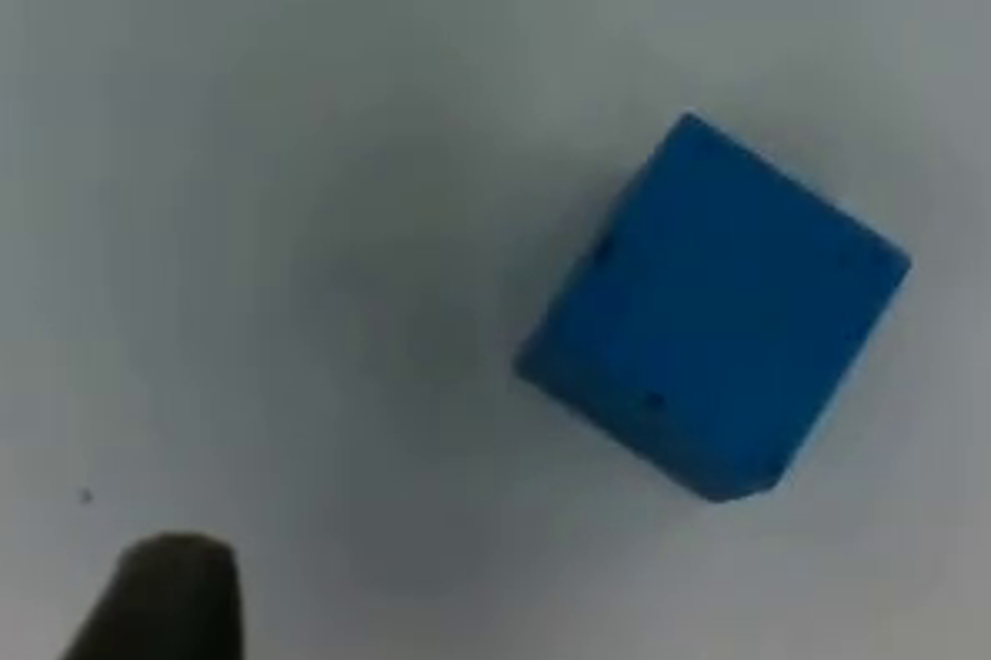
### How wide is the blue block, so I know how far to open the claw (cm)?
I'd estimate 4.8 cm.

